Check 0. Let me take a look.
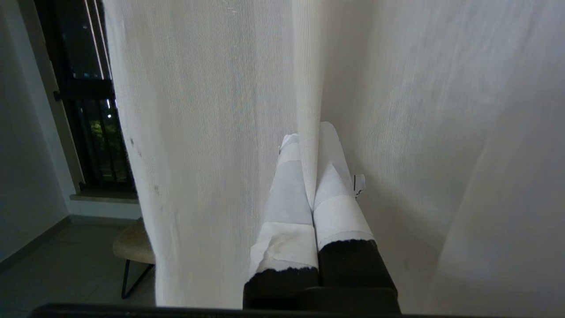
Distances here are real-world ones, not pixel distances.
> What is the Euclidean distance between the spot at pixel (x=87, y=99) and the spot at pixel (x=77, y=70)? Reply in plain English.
The distance from the spot at pixel (x=87, y=99) to the spot at pixel (x=77, y=70) is 0.19 meters.
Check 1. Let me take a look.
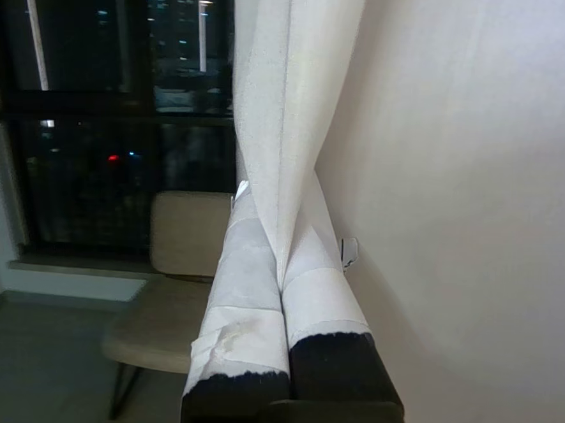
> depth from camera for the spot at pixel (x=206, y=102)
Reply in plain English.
In camera coordinates, the spot at pixel (x=206, y=102) has a depth of 1.82 meters.
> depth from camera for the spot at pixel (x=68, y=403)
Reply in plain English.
The depth of the spot at pixel (x=68, y=403) is 1.56 meters.
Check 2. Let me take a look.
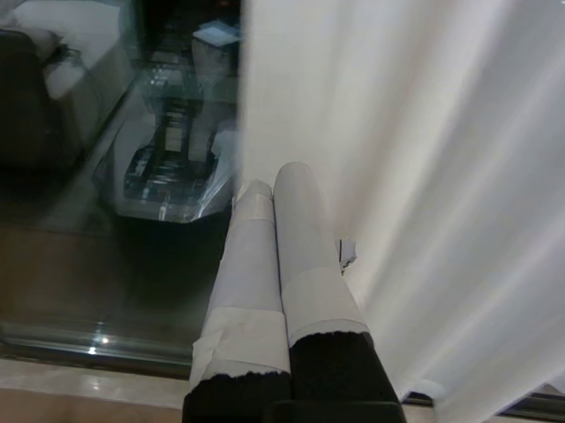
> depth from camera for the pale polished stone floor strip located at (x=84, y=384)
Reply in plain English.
The pale polished stone floor strip located at (x=84, y=384) has a depth from the camera of 1.05 meters.
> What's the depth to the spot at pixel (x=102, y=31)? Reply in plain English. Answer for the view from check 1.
Looking through the camera, the spot at pixel (x=102, y=31) is about 1.71 meters away.
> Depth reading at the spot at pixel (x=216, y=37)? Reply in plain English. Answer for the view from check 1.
The estimated depth of the spot at pixel (x=216, y=37) from the camera is 1.72 meters.
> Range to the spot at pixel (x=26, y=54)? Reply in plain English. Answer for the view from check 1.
Measured from the camera, the spot at pixel (x=26, y=54) is 1.75 meters away.
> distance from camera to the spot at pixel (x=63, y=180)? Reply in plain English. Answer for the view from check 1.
From where the picture was taken, the spot at pixel (x=63, y=180) is about 1.98 meters away.
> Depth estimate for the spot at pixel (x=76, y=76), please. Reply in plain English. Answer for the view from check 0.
The estimated depth of the spot at pixel (x=76, y=76) from the camera is 1.96 meters.
